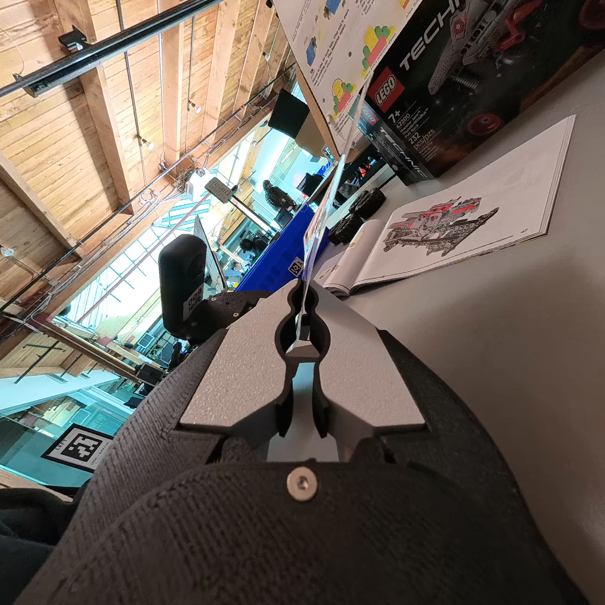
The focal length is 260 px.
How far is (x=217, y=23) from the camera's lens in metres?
4.093

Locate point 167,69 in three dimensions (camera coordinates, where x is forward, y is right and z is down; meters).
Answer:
(3.702, -1.920, -3.328)

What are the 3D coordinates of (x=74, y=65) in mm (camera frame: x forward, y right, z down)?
(2246, -1970, -2052)

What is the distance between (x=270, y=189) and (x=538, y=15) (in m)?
4.021

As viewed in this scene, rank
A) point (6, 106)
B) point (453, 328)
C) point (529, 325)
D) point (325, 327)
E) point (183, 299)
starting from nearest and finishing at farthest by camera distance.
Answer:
point (325, 327)
point (529, 325)
point (453, 328)
point (183, 299)
point (6, 106)

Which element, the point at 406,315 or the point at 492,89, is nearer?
the point at 406,315

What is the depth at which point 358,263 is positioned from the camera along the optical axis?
0.335 m

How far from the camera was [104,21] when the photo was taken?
104.57 inches

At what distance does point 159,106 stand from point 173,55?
35.82 inches

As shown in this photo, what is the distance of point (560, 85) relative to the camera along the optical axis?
231mm

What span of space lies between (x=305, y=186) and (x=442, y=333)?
466.6 centimetres

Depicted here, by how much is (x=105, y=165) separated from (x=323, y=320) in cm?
537.0

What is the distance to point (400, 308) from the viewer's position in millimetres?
214

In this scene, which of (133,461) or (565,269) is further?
(565,269)

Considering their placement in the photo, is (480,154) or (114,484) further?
(480,154)

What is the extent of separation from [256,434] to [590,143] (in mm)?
251

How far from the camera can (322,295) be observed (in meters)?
0.114

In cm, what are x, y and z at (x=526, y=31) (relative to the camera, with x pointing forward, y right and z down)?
(22.1, 19.1, -23.1)

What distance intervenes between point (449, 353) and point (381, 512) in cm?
12.4

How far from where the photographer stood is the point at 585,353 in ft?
0.321

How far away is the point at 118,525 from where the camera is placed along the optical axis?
4.4 centimetres

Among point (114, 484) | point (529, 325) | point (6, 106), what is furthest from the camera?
point (6, 106)

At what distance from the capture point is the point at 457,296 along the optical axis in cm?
17.0
